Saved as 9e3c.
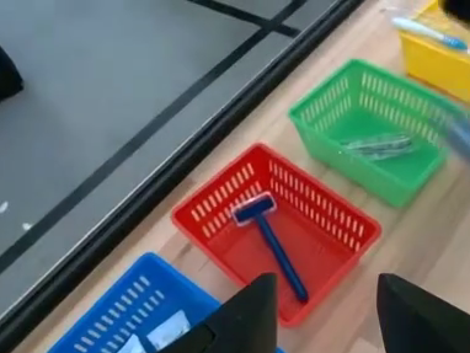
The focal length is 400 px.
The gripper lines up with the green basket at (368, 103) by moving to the right.
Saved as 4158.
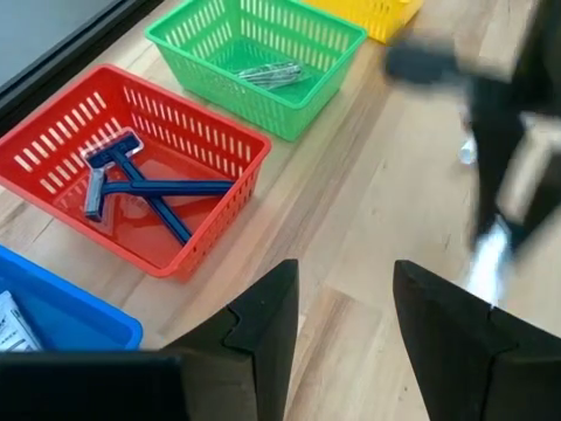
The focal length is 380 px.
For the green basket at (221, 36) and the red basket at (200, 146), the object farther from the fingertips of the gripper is the green basket.
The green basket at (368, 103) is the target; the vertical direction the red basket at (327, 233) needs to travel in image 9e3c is up.
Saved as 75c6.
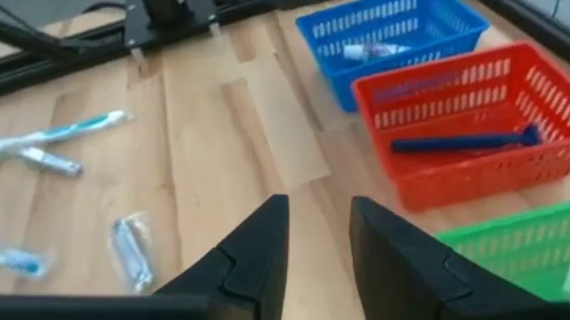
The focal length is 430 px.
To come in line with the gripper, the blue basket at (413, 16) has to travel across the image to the left.
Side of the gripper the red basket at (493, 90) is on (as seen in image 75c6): right
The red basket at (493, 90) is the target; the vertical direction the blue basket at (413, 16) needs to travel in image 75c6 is down.
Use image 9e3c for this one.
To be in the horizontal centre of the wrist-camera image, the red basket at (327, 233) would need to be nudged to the left.
